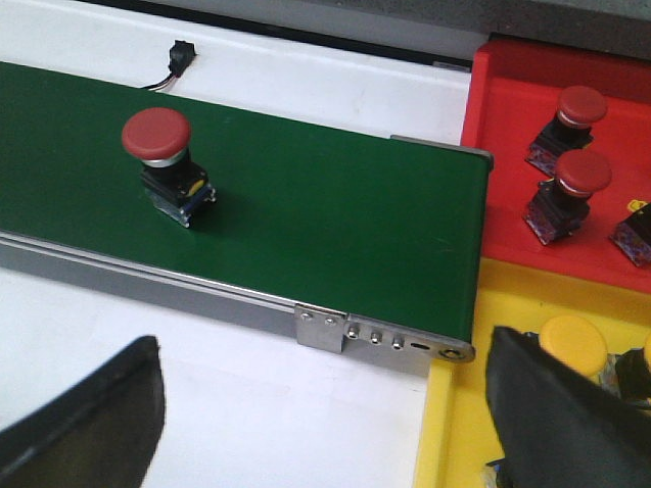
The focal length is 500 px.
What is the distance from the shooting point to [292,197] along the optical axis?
354mm

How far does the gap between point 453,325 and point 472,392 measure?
7.6 centimetres

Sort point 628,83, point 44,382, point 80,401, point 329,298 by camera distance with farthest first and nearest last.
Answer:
point 628,83 > point 44,382 > point 329,298 > point 80,401

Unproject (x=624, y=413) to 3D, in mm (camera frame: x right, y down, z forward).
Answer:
(45, 26, 78)

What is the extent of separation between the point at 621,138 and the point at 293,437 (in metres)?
0.395

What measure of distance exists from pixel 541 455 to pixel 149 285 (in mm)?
352

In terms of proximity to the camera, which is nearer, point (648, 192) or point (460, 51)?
point (648, 192)

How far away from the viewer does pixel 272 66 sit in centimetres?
52.4

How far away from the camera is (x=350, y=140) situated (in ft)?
1.245

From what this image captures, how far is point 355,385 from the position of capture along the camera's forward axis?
359 millimetres

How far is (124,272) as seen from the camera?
1.108ft

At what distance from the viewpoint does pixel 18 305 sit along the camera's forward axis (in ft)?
1.277

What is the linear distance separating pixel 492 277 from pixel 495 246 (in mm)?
24

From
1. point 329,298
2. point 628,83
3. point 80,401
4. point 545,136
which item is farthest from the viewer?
point 628,83

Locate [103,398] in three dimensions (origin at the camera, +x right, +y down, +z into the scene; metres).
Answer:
(-0.037, 0.026, 0.085)

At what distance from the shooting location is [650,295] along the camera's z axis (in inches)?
14.14

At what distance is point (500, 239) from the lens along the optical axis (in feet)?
1.357

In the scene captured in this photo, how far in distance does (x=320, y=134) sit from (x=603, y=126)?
0.285 meters

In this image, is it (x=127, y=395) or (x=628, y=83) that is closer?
(x=127, y=395)

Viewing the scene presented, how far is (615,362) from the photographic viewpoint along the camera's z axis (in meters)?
0.342

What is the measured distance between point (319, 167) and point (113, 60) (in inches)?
11.87

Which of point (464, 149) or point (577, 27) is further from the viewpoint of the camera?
point (577, 27)

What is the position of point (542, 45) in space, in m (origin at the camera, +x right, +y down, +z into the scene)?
(0.204, -0.187, 0.474)
